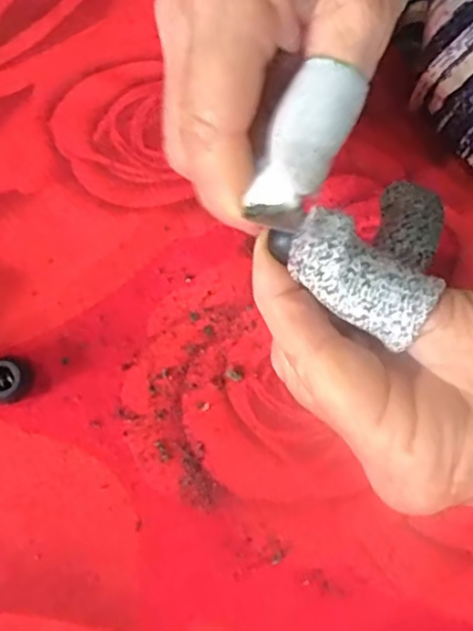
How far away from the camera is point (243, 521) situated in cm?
21.0

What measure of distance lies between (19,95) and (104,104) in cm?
3.5

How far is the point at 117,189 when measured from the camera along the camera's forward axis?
244 mm

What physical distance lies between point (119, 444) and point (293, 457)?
0.058 metres

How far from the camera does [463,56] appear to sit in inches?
8.47

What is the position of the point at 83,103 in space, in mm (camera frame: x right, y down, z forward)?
(-62, -87, 258)

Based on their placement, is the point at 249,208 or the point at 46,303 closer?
the point at 249,208

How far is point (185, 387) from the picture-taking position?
0.226 meters

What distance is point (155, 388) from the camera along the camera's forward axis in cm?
22.6

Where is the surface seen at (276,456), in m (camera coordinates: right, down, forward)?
(0.014, 0.046, 0.218)

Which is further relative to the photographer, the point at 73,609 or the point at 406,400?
the point at 73,609

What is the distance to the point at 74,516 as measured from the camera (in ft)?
0.694

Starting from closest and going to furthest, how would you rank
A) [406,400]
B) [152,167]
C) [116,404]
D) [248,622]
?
1. [406,400]
2. [248,622]
3. [116,404]
4. [152,167]

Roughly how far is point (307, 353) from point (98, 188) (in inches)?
4.60

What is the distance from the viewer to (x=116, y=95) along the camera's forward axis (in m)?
0.258

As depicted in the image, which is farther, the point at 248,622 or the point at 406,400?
the point at 248,622

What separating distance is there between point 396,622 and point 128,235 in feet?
0.514

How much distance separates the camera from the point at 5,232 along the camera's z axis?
239 millimetres

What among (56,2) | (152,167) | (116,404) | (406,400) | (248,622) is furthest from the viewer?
(56,2)

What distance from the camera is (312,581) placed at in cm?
20.3

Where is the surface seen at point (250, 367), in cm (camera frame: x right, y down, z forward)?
(0.5, 1.7, 22.8)

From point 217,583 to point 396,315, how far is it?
3.98 inches
